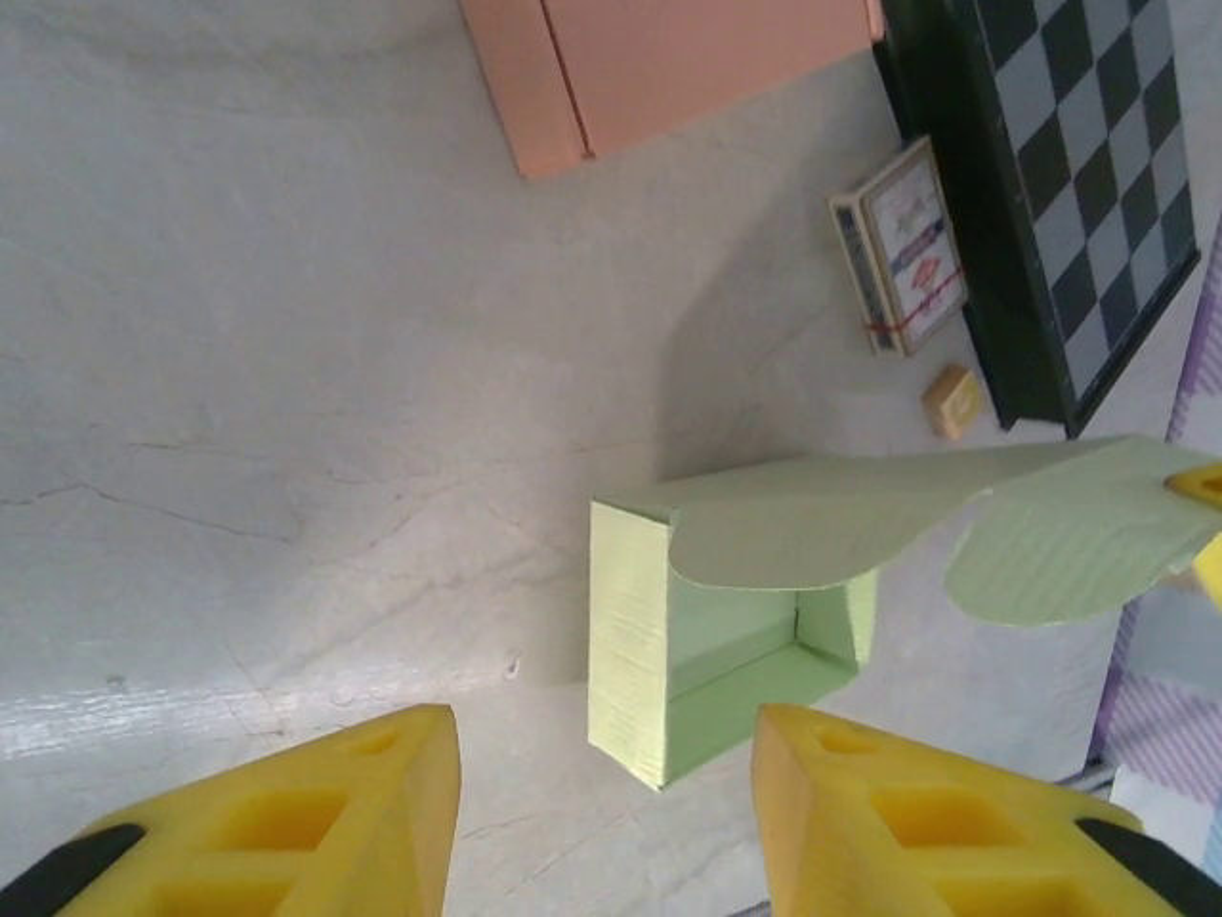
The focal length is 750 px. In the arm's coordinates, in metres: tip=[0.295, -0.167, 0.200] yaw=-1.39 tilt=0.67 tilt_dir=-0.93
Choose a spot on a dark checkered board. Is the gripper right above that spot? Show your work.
Dark checkered board: at (1043, 172)
Going straight down, the gripper lands at: (274, 490)
Error right in the image ≈ 0.357 m
Error up in the image ≈ 0.126 m
Image right, in the arm's axes = (cos(yaw), sin(yaw)) = (cos(-1.39), sin(-1.39)) = (0.180, -0.984)
Image up, in the arm's axes = (-sin(yaw), cos(yaw)) = (0.984, 0.180)
Move = error right * image right + error up * image up = 0.357 * (0.180, -0.984) + 0.126 * (0.984, 0.180) = (0.188, -0.329) m
New position = tip + move = (0.295, -0.167) + (0.188, -0.329) = (0.483, -0.496) m
Length of the move = sqrt(0.188^2 + (-0.329)^2) = 0.379 m
Lined up (within 0.02 m)? 0.379 >= 0.02, so no
